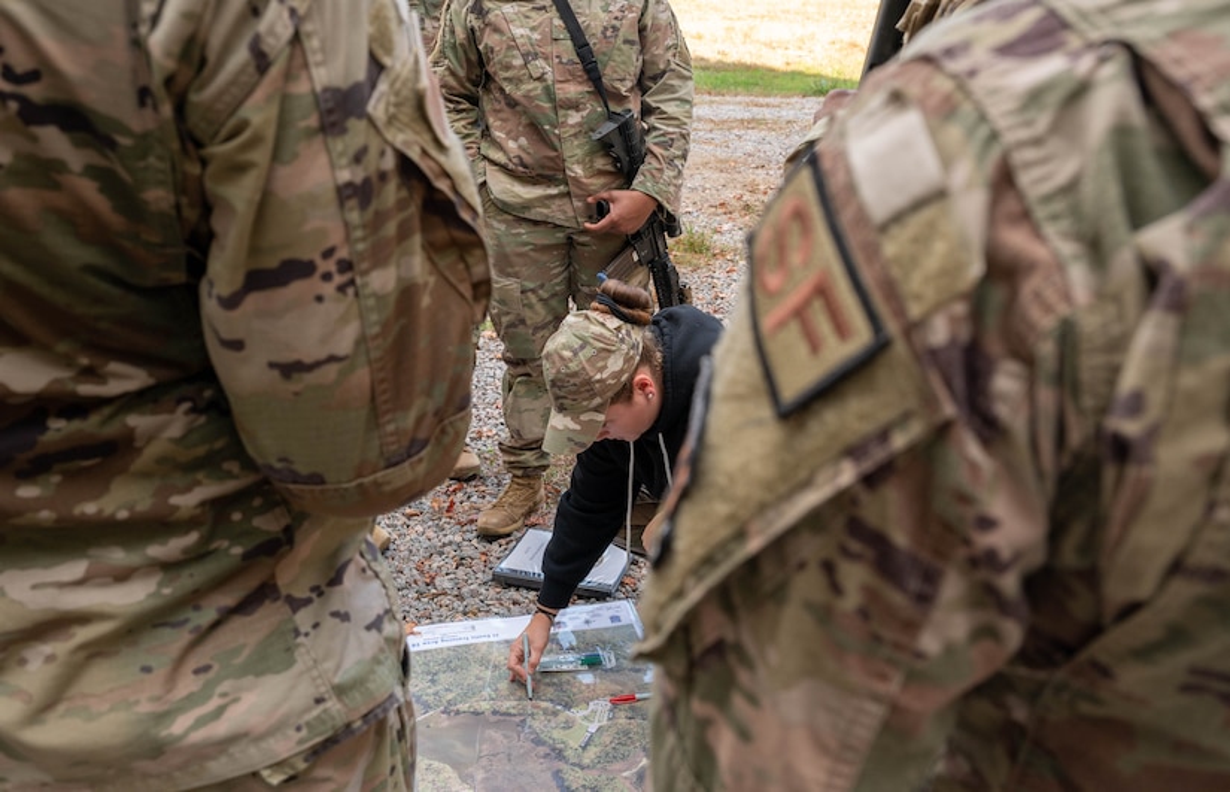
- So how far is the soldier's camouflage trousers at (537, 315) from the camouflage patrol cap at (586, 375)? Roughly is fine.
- roughly 1.0 m
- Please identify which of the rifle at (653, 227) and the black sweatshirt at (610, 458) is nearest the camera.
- the black sweatshirt
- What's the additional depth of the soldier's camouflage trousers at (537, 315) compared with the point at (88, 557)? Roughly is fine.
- roughly 1.7 m
